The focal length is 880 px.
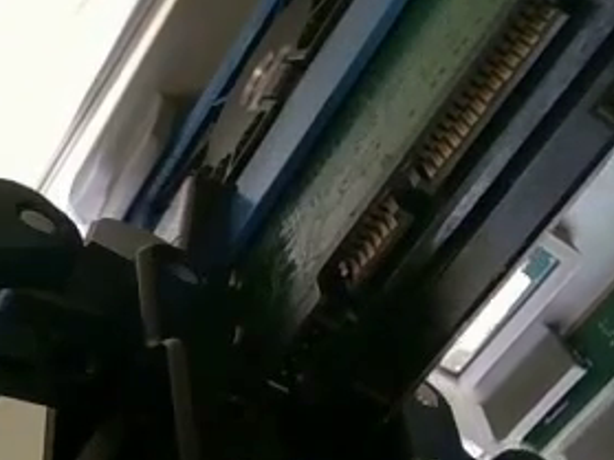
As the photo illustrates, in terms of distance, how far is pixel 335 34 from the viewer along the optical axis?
15.3 centimetres

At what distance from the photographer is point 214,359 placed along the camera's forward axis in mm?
101

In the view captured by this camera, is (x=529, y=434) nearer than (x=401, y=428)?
No

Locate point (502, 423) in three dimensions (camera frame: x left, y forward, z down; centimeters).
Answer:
(-6.1, 27.6, 6.1)

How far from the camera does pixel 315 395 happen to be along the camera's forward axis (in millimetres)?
119

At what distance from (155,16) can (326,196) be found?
0.138 m

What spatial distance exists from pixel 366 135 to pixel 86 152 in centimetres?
15.5

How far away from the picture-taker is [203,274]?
13.0cm

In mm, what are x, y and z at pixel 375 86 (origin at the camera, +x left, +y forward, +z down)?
(-10, 132, -21)

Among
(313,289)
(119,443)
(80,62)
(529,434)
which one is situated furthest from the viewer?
(529,434)

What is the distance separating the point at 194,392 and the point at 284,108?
0.254 ft

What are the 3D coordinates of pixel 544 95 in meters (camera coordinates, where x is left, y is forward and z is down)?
(-0.028, 0.107, -0.016)

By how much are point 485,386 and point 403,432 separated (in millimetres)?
171

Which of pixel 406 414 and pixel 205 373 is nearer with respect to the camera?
pixel 205 373

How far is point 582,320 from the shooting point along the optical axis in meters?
0.274

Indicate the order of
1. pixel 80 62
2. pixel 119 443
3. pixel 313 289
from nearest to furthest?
pixel 119 443 → pixel 313 289 → pixel 80 62

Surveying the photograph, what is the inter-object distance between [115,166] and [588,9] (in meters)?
0.183

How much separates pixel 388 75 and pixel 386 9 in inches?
0.47

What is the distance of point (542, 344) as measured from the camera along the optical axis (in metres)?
0.274

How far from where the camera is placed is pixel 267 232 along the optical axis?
14.1 centimetres

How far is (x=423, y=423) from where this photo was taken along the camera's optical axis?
122 mm

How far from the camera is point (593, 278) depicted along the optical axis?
0.271 metres

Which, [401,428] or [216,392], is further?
[401,428]
